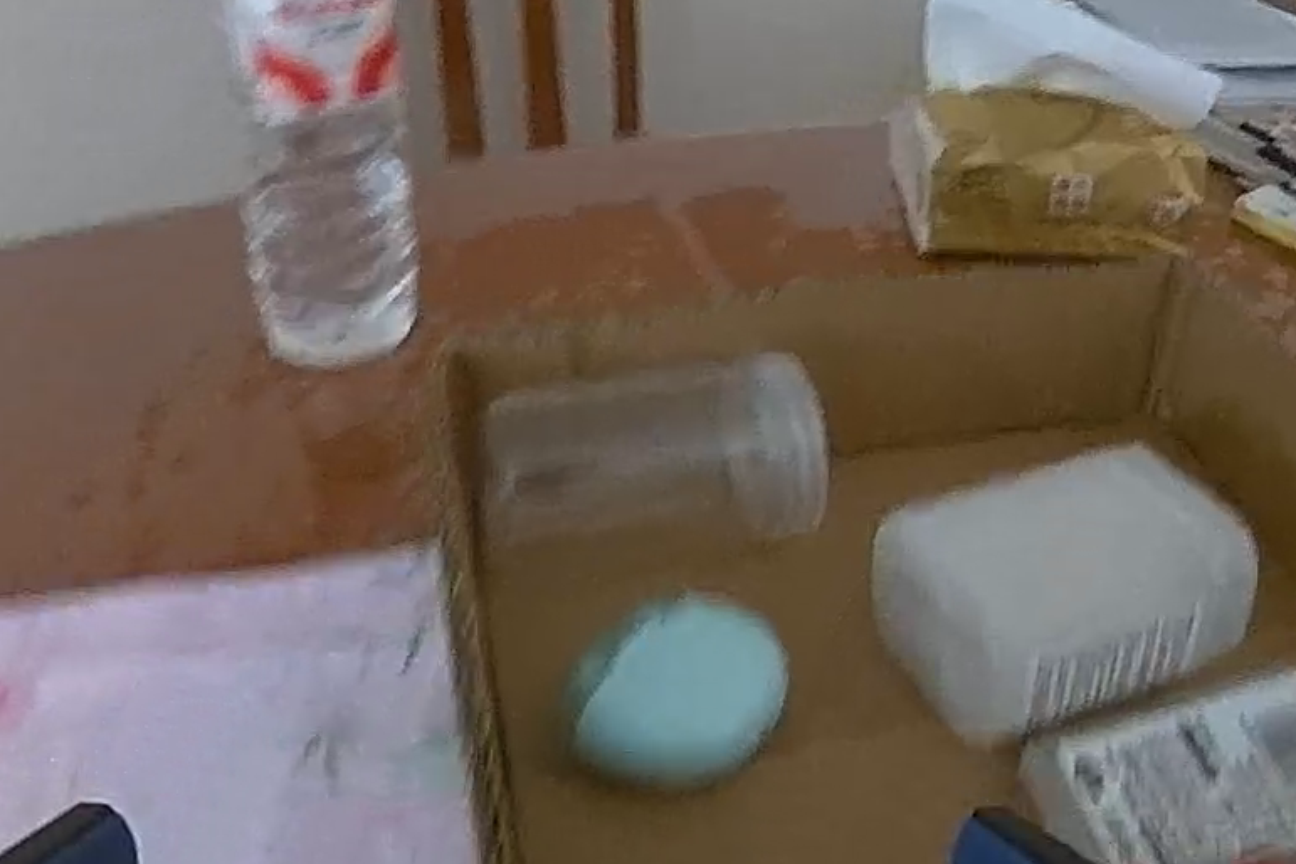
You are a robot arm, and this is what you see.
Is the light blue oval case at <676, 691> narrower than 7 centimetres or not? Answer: Yep
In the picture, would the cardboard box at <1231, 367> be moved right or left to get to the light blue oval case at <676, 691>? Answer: Left
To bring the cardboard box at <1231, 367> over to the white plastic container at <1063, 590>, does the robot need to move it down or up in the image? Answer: Down
